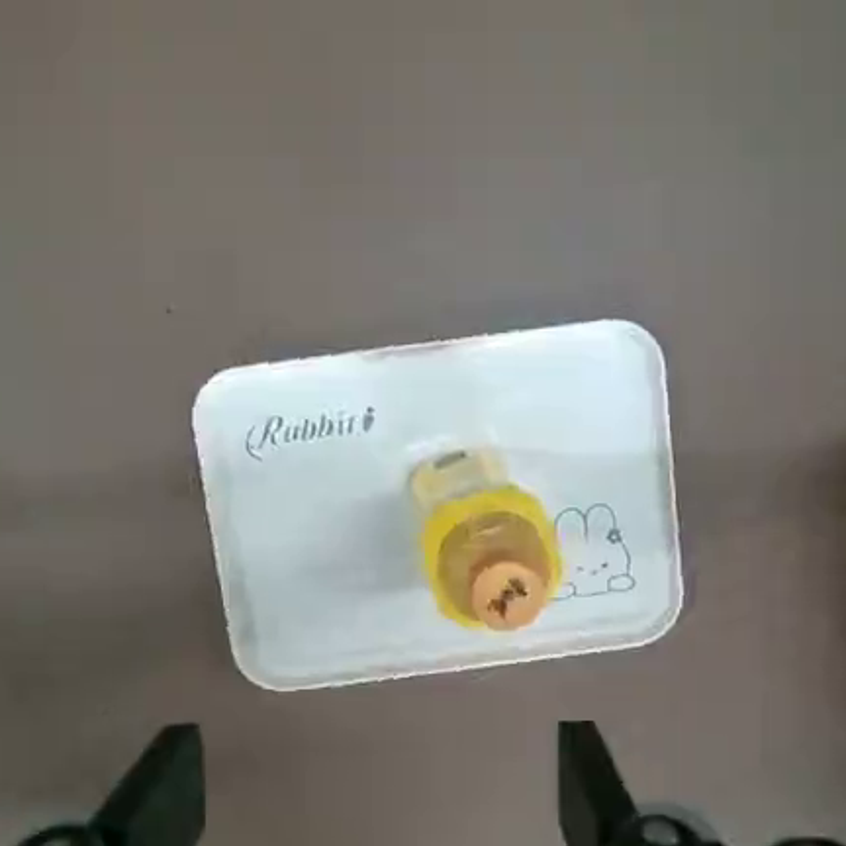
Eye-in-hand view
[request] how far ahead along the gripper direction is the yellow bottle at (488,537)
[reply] Approx. 16.2 cm.
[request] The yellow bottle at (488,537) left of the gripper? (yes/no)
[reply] No
